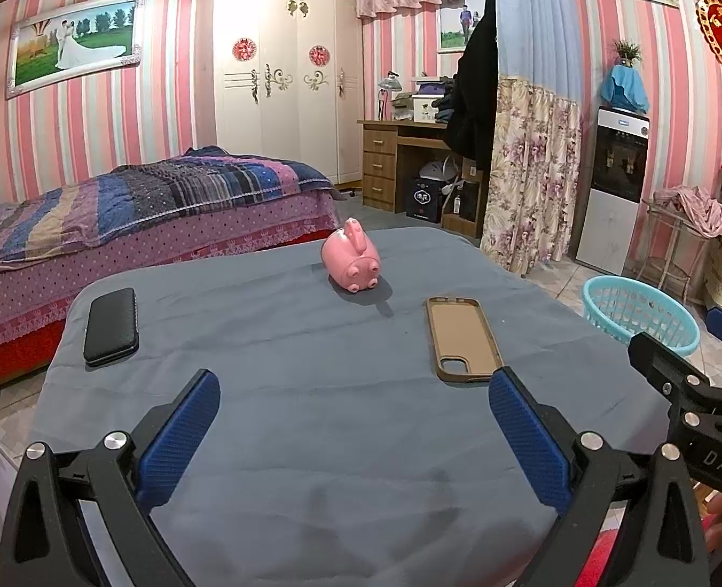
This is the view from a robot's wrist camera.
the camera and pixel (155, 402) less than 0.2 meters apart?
no
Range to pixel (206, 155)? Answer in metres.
2.07
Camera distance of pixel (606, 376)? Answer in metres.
0.30
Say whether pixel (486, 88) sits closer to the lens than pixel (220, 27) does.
yes
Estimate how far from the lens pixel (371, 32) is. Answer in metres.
2.57
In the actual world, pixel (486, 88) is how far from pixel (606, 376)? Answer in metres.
1.73
